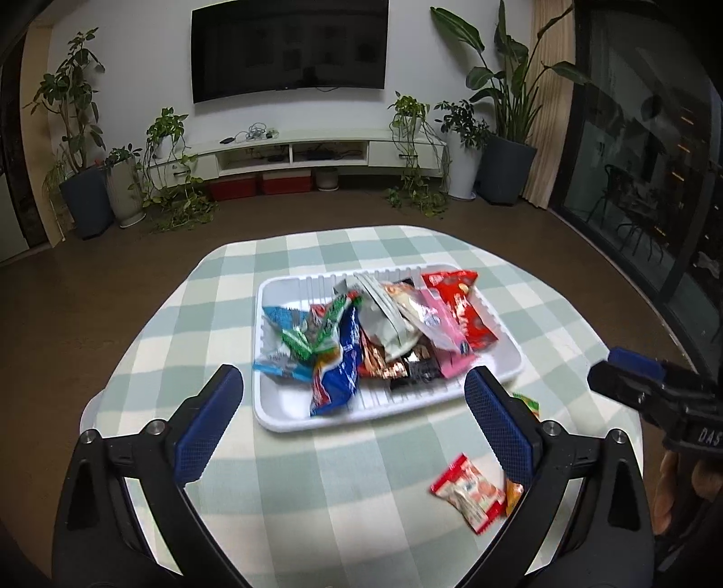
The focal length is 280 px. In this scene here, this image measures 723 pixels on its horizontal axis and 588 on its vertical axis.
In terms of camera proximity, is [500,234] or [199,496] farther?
[500,234]

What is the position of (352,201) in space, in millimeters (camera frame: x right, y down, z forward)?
(-7, -576, 1766)

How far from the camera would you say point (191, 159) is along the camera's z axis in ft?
4.578

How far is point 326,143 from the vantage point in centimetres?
175.2

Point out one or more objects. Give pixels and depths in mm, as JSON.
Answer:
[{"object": "blue packet", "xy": [337, 376], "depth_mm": 238}, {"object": "checked tablecloth", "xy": [316, 480], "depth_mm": 195}, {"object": "green packet", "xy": [323, 333], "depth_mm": 264}, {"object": "white tray", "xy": [506, 358], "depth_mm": 290}]

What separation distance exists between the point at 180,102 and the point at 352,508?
224.9 centimetres

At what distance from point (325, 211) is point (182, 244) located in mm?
871

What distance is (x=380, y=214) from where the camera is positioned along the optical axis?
64.94 inches

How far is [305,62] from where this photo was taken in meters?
1.391

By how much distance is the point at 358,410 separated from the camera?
244 mm

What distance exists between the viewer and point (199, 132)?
5.064 feet

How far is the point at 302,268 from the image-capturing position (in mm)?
420

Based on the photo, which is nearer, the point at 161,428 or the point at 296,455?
the point at 161,428

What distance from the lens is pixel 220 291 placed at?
0.370 m

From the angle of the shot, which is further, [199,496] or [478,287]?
[478,287]

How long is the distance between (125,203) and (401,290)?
207.7cm

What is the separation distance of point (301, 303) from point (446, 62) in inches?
86.99

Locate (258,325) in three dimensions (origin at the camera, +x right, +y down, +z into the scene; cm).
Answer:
(-10.5, 4.0, 29.1)
